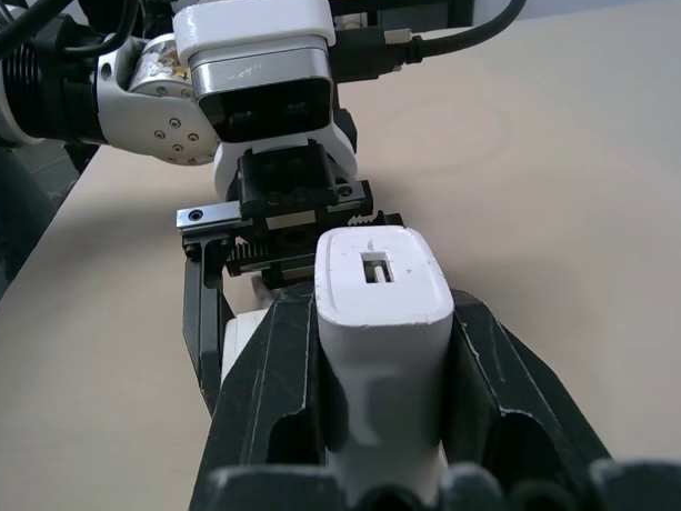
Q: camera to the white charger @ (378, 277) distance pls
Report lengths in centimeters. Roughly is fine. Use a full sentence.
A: Along the camera's viewing axis, the white charger @ (378, 277) is 8 centimeters out.
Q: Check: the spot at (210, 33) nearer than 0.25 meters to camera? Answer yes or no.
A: Yes.
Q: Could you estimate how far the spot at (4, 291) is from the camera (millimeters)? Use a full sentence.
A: Looking through the camera, the spot at (4, 291) is about 240 millimeters away.
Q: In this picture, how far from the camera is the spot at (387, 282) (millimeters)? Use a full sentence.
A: The camera sees the spot at (387, 282) at a depth of 74 millimeters.
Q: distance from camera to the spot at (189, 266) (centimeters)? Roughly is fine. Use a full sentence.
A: Seen from the camera, the spot at (189, 266) lies at a depth of 15 centimeters.
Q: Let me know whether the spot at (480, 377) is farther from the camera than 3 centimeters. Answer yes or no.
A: Yes.
